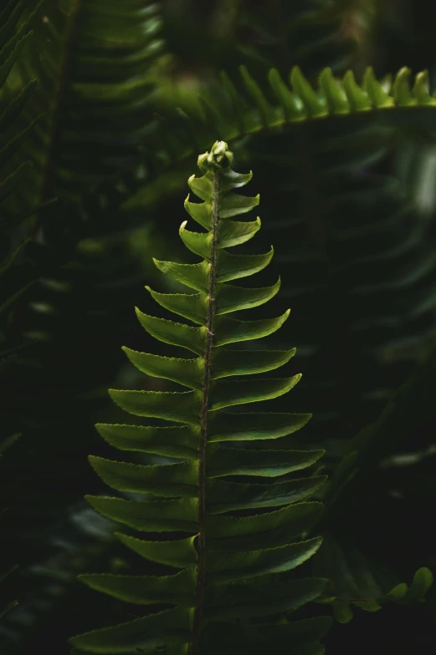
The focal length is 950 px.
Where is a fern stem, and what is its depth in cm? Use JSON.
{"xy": [205, 421], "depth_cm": 41.1}
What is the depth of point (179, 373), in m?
0.407
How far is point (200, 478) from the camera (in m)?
0.415
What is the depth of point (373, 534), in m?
0.527
